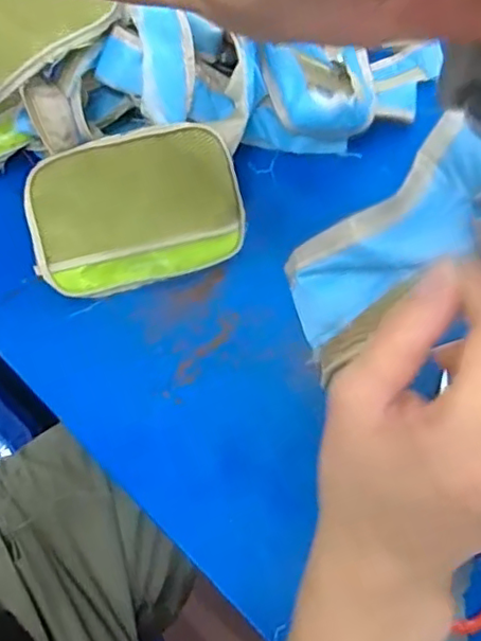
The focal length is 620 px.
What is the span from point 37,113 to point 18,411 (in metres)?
0.45

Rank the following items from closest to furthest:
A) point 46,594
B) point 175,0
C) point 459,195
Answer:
point 175,0 < point 459,195 < point 46,594

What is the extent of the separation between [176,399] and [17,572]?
18.4cm

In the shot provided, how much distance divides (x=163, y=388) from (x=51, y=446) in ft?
0.45

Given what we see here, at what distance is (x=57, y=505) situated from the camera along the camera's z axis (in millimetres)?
554

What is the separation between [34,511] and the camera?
0.55 m

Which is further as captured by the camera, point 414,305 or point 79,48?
point 79,48

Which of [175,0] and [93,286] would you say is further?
[93,286]

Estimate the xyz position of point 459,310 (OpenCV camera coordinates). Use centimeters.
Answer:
(7.6, -0.3, 21.4)

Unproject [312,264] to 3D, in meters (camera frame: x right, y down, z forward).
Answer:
(0.036, -0.029, 0.316)

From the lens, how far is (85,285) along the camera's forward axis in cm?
57.8

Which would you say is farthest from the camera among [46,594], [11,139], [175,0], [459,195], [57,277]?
[11,139]

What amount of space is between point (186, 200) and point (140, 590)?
14.17 inches

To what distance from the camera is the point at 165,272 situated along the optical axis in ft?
1.91

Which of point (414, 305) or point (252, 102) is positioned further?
point (252, 102)

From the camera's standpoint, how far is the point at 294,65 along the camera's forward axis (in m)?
0.63

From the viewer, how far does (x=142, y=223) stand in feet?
1.91

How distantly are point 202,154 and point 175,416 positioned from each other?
242 mm

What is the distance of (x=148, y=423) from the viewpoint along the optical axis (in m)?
0.55

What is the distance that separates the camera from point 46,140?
1.990ft

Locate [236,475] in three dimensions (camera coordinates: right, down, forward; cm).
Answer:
(-0.3, 12.8, 52.2)

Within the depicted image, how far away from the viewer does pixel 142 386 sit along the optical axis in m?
0.56
